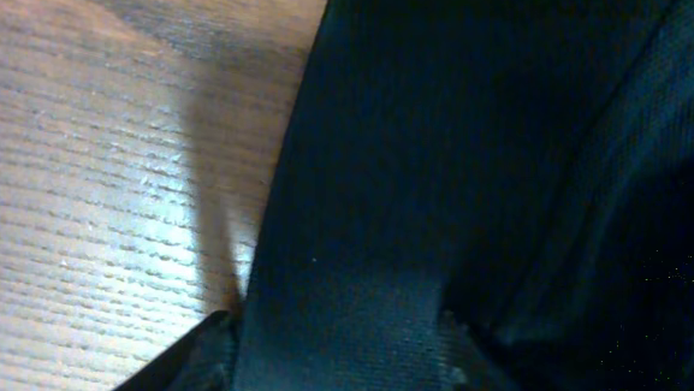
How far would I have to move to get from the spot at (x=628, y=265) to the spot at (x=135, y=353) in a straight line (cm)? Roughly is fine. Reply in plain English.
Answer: Measured point to point, the spot at (x=628, y=265) and the spot at (x=135, y=353) are 13 cm apart.
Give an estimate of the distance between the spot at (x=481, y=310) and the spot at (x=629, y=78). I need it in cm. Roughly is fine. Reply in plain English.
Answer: Between the spot at (x=481, y=310) and the spot at (x=629, y=78), the distance is 6 cm.
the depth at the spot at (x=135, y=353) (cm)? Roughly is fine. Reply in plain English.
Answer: The distance between the lens and the spot at (x=135, y=353) is 10 cm.
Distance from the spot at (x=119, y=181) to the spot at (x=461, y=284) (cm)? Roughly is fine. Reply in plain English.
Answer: In the real scene, the spot at (x=461, y=284) and the spot at (x=119, y=181) are separated by 8 cm, point to point.
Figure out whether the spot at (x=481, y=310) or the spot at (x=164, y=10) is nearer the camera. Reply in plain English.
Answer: Of the spot at (x=164, y=10) and the spot at (x=481, y=310), the camera is closer to the spot at (x=164, y=10).
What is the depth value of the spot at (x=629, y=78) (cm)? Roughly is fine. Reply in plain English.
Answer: From the viewpoint of this photo, the spot at (x=629, y=78) is 8 cm away.
